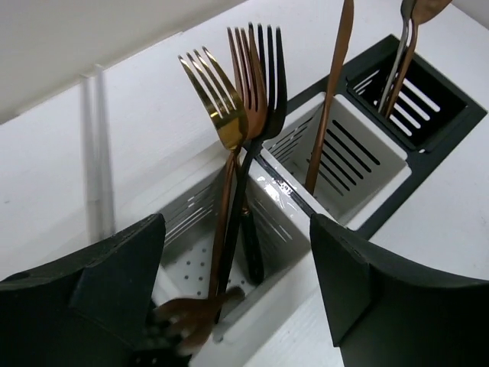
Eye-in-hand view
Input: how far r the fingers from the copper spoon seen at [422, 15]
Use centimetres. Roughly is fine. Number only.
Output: 23
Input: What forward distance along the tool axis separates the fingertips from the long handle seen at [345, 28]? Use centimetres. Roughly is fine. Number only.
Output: 13
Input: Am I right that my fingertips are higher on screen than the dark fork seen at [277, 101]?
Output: No
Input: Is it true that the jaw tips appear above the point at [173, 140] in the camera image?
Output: No
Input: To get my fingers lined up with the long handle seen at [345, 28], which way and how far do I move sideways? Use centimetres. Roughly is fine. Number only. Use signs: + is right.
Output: +7
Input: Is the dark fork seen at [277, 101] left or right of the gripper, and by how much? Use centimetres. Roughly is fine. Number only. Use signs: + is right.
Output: +2
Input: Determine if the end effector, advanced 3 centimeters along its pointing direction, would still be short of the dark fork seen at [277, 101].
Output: Yes
